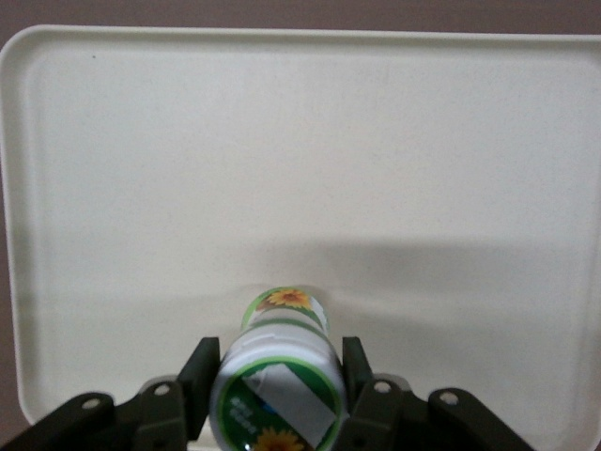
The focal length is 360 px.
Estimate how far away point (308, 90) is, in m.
0.220
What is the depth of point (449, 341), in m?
0.237
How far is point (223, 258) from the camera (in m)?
0.235
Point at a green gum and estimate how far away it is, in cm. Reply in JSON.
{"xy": [277, 385], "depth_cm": 13.2}
